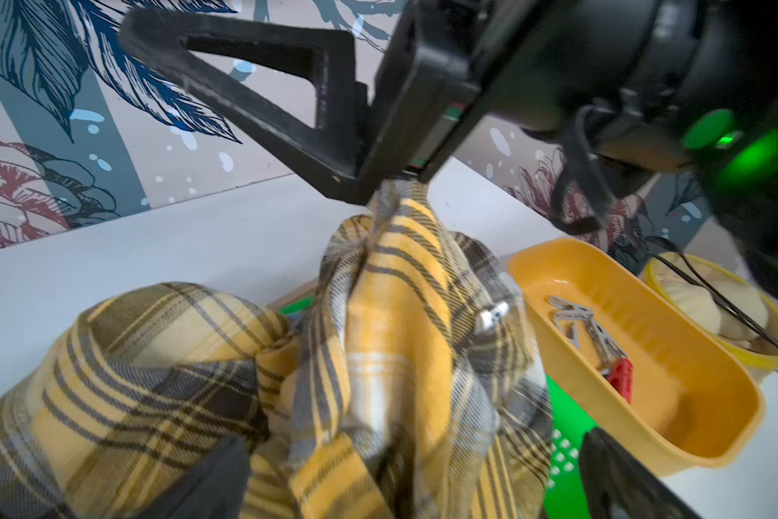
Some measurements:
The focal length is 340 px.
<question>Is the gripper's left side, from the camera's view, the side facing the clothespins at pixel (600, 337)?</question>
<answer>No</answer>
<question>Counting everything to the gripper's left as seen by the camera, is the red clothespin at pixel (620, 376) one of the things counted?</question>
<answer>No</answer>
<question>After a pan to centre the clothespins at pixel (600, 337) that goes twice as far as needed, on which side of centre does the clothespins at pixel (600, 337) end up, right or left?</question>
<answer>Left</answer>
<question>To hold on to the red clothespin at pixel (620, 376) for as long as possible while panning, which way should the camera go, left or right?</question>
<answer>Right</answer>
